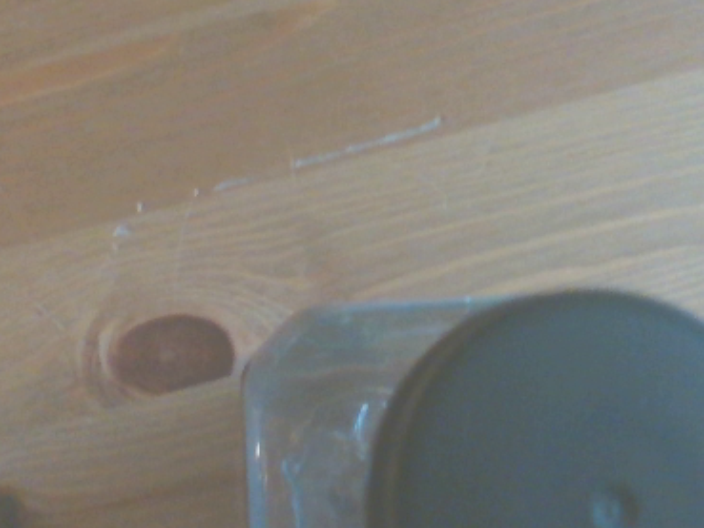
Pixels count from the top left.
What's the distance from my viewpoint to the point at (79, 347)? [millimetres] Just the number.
291
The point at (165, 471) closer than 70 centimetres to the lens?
yes
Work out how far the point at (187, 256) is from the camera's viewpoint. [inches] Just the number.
11.7
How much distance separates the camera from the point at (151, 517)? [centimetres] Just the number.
28.5
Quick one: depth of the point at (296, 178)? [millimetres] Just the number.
303
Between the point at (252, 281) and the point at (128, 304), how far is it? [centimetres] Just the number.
3.2
